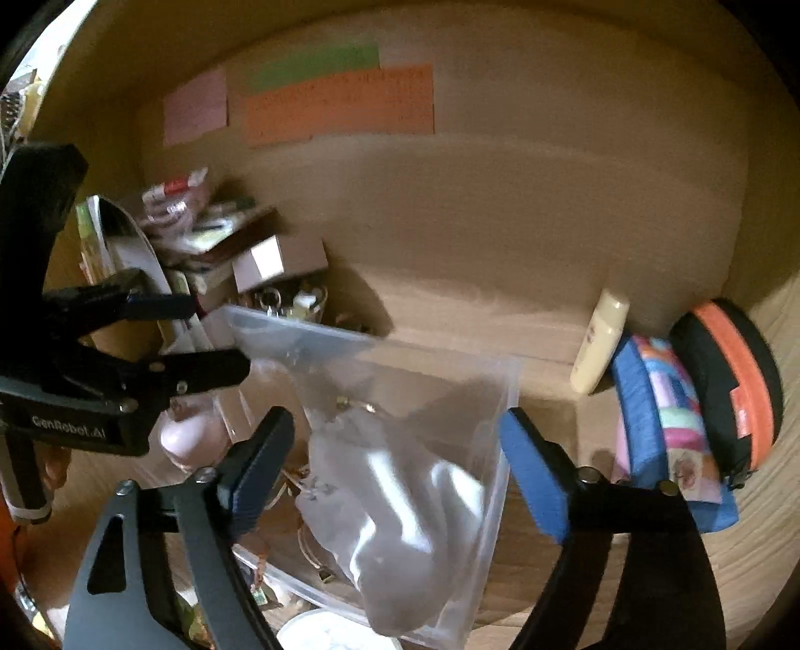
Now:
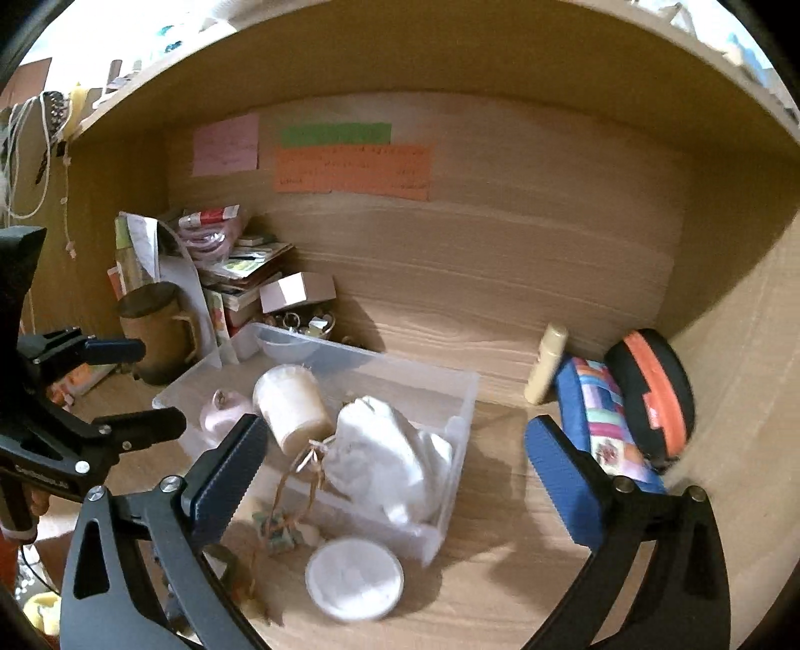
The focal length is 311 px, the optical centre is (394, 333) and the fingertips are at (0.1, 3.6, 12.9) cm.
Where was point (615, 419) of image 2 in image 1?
[692, 421]
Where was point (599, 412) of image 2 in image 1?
[674, 412]
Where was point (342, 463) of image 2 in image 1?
[320, 508]
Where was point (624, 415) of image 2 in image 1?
[701, 415]
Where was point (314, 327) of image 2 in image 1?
[299, 306]
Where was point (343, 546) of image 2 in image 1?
[325, 621]
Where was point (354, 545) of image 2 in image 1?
[338, 623]
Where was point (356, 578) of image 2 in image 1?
out of view
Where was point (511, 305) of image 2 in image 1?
[552, 265]
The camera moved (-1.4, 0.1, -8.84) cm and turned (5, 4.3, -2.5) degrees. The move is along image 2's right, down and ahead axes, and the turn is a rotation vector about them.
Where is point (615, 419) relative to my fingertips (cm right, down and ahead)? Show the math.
Same point in image 1: (692, 421)
Lens distortion: too large to triangulate
Estimated depth ~ 23.4 cm
Right of the camera ~ 21.2 cm
Down from the camera ~ 8.3 cm
From the fingertips = (right, down, depth) - fingertips = (21.2, 8.3, 23.4) - (0.1, 3.6, 12.9) = (21.1, 4.7, 10.5) cm
Would closing now pinch that exact spot? no
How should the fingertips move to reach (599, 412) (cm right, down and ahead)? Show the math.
Same point in image 1: (674, 412)
Lens distortion: too large to triangulate
Estimated depth ~ 24.2 cm
Right of the camera ~ 19.6 cm
Down from the camera ~ 7.5 cm
From the fingertips = (right, down, depth) - fingertips = (19.6, 7.5, 24.2) - (0.1, 3.6, 12.9) = (19.5, 3.9, 11.3) cm
Would closing now pinch that exact spot? no
